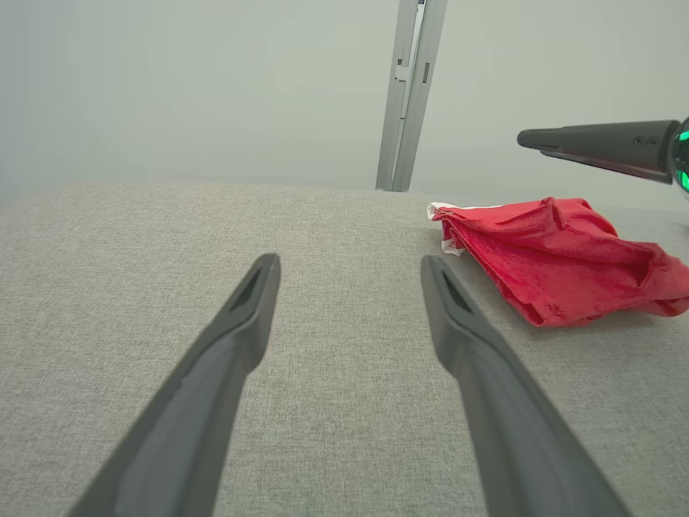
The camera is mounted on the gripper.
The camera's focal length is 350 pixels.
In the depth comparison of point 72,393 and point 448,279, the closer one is point 448,279.
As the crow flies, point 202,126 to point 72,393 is 62.5 centimetres.
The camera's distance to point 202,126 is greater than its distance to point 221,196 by 27.9 centimetres.
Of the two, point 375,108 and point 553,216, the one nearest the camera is point 553,216.
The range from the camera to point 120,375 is 21.2 centimetres.
